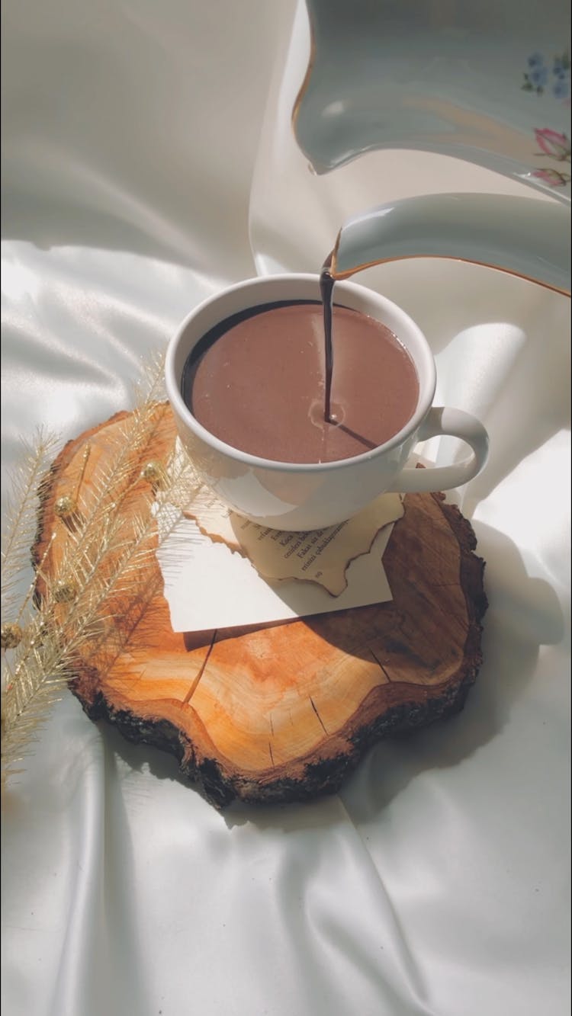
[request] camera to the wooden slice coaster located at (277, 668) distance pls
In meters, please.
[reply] 0.492m.
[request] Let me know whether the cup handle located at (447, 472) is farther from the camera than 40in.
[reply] No.
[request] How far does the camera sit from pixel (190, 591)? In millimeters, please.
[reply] 507mm.
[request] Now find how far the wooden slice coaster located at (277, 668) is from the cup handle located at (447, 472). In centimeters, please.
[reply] 9.9cm.
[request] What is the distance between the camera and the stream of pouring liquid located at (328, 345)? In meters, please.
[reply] 0.489m.
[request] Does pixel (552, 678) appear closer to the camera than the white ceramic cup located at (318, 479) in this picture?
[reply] No.
